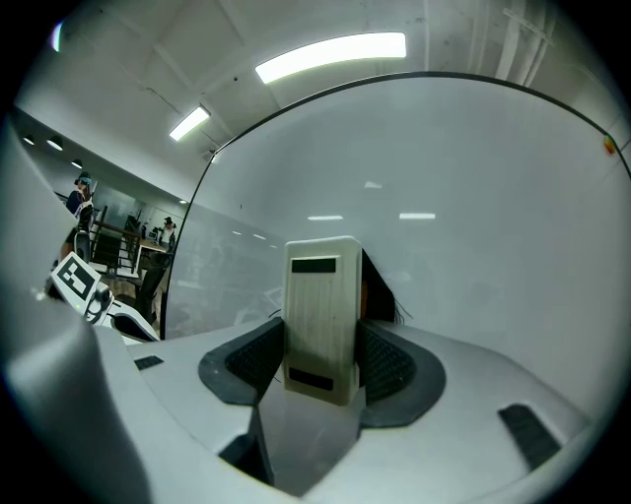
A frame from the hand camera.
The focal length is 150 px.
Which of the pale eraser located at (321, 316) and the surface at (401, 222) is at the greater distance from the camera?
That's the surface at (401, 222).

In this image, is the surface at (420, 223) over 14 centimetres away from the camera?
No

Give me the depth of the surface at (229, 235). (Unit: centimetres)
The surface at (229, 235) sits about 23.2 centimetres away.

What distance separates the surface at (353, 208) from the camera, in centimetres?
Close to 13.5 centimetres.

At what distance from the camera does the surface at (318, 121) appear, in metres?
That's 0.201 metres.

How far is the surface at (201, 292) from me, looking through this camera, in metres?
Roughly 0.244 metres from the viewpoint.

